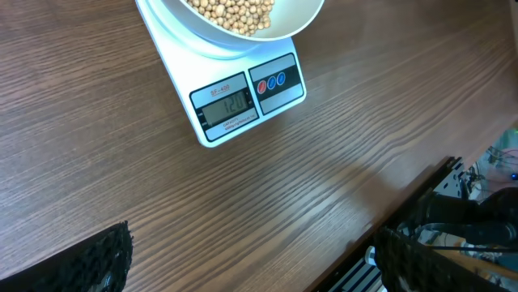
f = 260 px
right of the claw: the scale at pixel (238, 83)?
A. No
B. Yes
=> A
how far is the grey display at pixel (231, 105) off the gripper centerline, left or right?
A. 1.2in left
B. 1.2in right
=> A
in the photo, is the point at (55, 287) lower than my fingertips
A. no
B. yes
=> B
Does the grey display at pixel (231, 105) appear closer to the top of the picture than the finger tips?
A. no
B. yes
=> B
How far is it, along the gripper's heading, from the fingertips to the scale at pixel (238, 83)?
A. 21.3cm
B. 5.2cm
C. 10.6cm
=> A
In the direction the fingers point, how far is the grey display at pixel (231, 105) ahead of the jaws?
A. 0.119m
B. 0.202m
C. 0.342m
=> B
